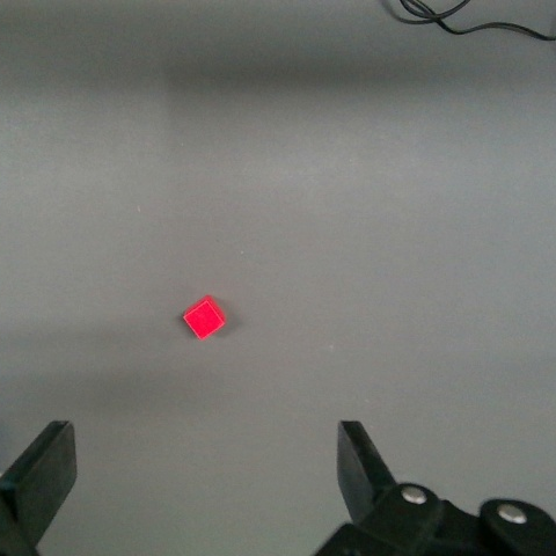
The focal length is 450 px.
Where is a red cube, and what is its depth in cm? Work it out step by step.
Location: (204, 317)
Endpoints: (191, 327), (219, 306)
Size in the image = √((219 − 191)² + (327 − 306)²) = 35 px
Physical size ≈ 4.2 cm
Distance = focal length × physical size / size in the image = 450 × 4.2 / 35 = 54.0 cm
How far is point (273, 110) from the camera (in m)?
0.524
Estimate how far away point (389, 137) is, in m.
0.528
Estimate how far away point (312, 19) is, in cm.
50.9
